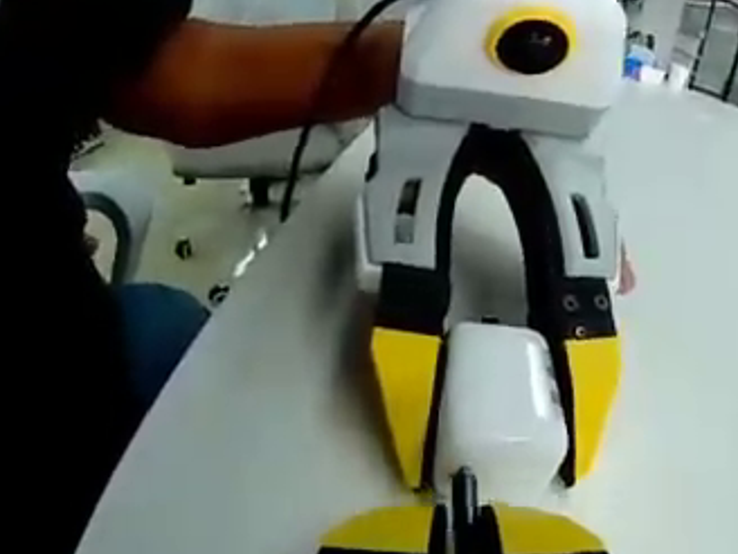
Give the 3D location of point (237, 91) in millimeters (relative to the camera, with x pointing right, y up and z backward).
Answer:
(-90, 121, -292)

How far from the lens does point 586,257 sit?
0.170 m

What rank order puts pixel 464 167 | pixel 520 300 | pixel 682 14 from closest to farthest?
pixel 464 167
pixel 520 300
pixel 682 14

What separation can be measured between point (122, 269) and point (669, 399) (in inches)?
21.32

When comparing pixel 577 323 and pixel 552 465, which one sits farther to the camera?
pixel 577 323

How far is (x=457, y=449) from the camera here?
130mm

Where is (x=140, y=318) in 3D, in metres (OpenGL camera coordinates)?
(-0.192, -0.031, -0.367)

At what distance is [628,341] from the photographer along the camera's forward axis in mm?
211

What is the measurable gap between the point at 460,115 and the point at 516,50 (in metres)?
0.039

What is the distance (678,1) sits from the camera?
15.742ft

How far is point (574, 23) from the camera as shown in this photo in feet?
0.417

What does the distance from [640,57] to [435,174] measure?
137.8 centimetres

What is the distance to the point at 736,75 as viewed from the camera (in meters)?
4.573

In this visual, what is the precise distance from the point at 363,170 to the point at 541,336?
0.781 ft

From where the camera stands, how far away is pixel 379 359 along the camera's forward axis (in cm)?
15.5

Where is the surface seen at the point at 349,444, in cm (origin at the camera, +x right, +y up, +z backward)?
(-0.8, -5.7, -15.9)

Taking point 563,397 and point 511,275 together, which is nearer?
point 563,397

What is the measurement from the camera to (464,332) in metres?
0.159

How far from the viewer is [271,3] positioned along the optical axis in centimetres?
144.0

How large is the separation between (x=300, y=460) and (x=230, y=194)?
1853 millimetres

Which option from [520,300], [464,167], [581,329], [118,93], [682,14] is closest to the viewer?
[581,329]

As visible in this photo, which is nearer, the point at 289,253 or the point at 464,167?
the point at 464,167

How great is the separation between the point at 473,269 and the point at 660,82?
4.414 ft
